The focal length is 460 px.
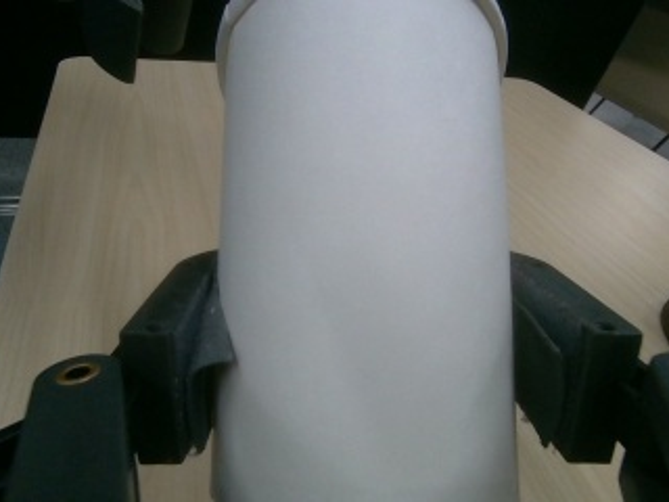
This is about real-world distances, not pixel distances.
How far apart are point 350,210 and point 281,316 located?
0.74 inches

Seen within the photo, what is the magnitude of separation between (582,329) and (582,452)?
2.0 cm

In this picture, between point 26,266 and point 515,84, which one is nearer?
point 26,266

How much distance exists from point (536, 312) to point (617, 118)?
8.131ft

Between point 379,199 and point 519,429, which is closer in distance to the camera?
point 379,199

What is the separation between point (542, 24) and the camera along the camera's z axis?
3.643ft

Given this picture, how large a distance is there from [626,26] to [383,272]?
138.0 centimetres

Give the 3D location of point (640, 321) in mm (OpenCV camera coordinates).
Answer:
(181, 42, 274)

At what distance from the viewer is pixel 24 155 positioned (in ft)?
4.16

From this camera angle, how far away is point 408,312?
6.7cm

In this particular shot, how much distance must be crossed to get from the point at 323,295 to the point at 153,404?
0.094 feet

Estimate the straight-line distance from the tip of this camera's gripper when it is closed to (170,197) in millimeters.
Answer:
208

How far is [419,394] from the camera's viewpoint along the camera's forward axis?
66 mm

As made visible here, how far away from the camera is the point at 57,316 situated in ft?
0.66

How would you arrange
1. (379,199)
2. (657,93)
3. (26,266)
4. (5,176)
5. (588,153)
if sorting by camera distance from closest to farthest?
(379,199) → (26,266) → (588,153) → (5,176) → (657,93)

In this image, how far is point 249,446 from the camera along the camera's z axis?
0.07m

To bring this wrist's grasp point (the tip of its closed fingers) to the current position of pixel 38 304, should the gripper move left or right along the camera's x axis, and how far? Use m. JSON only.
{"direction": "left", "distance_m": 0.143}

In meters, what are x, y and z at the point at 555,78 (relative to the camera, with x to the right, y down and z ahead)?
(0.571, -0.448, 1.197)

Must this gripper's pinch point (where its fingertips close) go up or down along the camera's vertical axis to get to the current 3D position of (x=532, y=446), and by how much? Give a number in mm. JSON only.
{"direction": "down", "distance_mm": 75}

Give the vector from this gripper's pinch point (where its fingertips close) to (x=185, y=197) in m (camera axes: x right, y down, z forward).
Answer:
(-0.100, -0.043, 0.175)

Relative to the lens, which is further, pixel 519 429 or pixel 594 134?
pixel 594 134

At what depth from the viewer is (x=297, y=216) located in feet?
0.23

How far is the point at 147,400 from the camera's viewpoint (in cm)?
6.3

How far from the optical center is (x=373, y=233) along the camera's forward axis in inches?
2.65

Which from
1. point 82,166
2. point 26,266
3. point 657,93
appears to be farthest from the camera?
point 657,93

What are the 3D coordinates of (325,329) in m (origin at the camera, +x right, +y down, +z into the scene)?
(-0.001, 0.011, 0.066)

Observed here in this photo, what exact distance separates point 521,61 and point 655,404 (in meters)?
1.29
